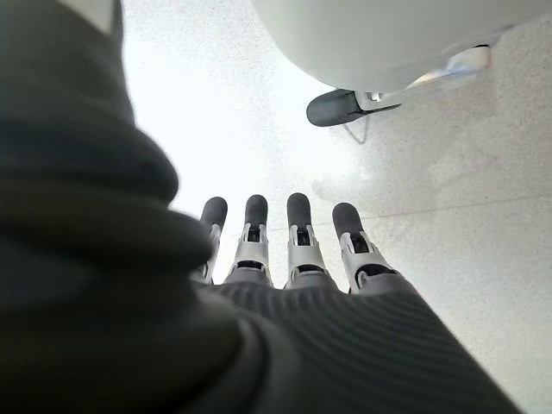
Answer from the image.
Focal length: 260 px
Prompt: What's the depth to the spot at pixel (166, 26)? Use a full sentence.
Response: From the lens, the spot at pixel (166, 26) is about 0.381 m away.

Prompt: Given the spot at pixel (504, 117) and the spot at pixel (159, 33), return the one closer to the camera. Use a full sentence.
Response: Between the spot at pixel (504, 117) and the spot at pixel (159, 33), the one more in the foreground is the spot at pixel (504, 117).

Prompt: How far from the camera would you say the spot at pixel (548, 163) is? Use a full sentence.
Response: The depth of the spot at pixel (548, 163) is 0.314 m.

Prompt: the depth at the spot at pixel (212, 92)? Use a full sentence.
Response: The spot at pixel (212, 92) appears at a camera distance of 0.384 m.

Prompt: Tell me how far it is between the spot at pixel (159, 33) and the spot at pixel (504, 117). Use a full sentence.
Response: The straight-line distance between the spot at pixel (159, 33) and the spot at pixel (504, 117) is 0.487 m.

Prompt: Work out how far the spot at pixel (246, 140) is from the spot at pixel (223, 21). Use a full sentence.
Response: From the spot at pixel (246, 140) to the spot at pixel (223, 21) it is 0.168 m.

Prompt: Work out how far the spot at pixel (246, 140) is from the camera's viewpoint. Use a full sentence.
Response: The camera sees the spot at pixel (246, 140) at a depth of 0.385 m.

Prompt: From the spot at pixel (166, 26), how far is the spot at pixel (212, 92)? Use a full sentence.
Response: The distance separating the spot at pixel (166, 26) and the spot at pixel (212, 92) is roughly 0.120 m.

